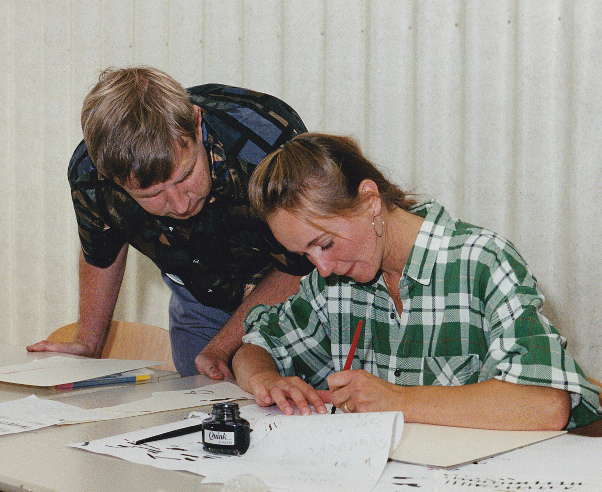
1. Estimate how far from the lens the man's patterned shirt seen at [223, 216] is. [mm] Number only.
1875
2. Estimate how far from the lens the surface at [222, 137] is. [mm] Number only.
1853
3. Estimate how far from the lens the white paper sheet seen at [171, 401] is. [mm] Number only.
1522
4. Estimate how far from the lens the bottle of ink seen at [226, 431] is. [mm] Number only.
1252
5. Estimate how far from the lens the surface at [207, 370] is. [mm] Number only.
1754
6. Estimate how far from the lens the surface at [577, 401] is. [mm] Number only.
1368
